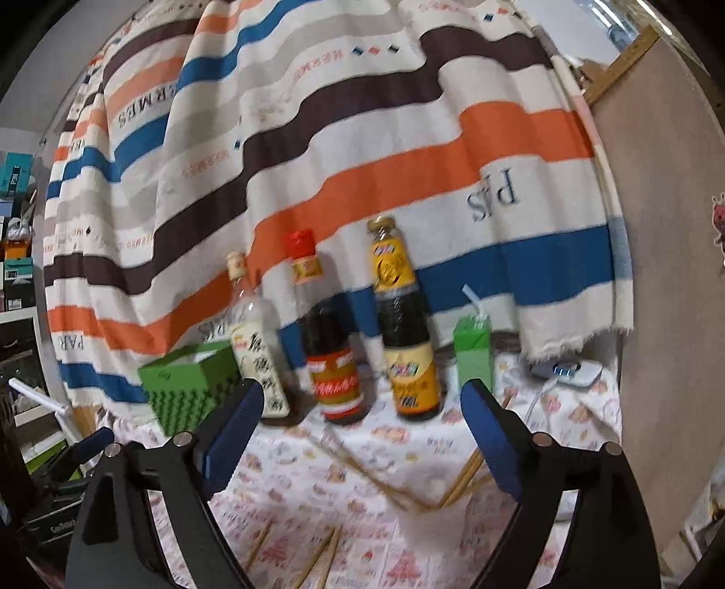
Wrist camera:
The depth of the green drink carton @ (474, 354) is 0.287 m.
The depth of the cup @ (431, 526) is 0.210 m.
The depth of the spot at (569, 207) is 0.222 m.
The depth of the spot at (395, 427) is 0.316 m.
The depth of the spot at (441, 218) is 0.318 m.
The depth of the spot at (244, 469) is 0.357 m.
